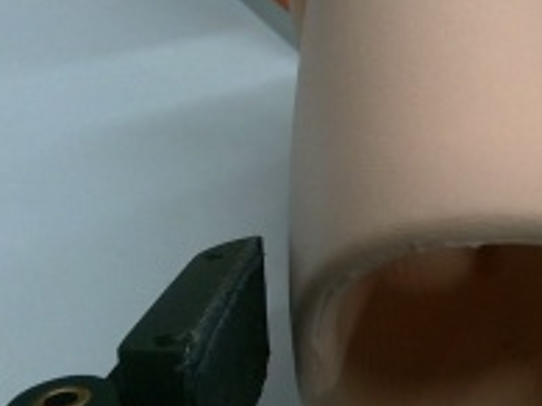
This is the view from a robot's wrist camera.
From the viewpoint of this photo, the surface at x=101, y=37 is twenty-five centimetres away.
The surface at x=487, y=154 appears at a camera distance of seven centimetres.
The actual distance between the surface at x=51, y=296 and the surface at x=282, y=218 is close to six centimetres.
